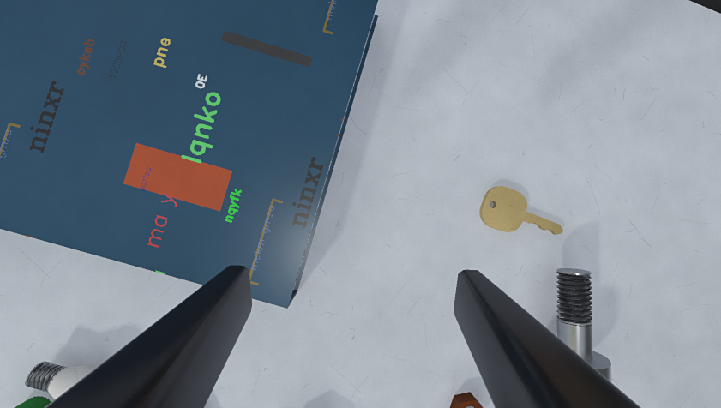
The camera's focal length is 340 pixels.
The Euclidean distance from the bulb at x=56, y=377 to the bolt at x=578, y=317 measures 0.257 m.
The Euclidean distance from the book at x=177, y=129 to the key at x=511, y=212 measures 0.174 m.
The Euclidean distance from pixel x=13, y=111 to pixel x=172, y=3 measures 0.085 m.
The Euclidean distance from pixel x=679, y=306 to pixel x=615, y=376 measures 0.055 m.
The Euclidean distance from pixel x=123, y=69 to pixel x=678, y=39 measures 0.299 m.
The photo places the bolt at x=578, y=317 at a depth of 0.169 m.
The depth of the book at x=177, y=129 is 0.153 m.
